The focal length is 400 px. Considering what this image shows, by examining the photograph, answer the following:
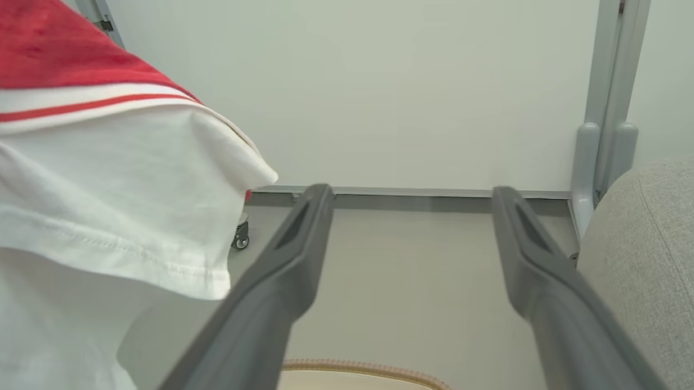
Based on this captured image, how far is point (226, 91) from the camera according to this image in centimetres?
89.6

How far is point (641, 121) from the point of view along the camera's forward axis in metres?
0.657

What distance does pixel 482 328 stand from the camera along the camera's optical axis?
0.663 meters

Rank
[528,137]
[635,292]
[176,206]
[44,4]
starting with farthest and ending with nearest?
[528,137], [635,292], [176,206], [44,4]

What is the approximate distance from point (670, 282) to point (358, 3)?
628 millimetres

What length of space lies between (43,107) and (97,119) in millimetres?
20

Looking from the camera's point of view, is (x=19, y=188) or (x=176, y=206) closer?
(x=19, y=188)

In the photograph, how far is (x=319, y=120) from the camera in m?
0.867

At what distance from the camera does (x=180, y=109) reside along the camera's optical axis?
0.211m

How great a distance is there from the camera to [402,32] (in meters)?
0.708

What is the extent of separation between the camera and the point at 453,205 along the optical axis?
3.077 ft

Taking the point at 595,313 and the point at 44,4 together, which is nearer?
the point at 595,313

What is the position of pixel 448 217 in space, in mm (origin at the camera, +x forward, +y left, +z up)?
(907, -232, -53)

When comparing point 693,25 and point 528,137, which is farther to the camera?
point 528,137

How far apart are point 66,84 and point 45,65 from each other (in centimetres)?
1.0

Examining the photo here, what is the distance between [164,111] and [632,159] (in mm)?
788

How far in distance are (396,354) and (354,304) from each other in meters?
0.135

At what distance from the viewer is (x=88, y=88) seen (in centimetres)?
18.6

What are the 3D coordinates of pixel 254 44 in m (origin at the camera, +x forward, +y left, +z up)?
(0.812, 0.185, 0.301)

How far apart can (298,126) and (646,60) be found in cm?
67.6

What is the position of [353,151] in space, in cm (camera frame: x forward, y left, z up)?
(88.6, -1.5, 9.4)

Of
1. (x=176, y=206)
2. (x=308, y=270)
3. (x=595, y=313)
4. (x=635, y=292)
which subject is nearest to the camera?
(x=595, y=313)

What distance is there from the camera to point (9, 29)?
16.4 cm
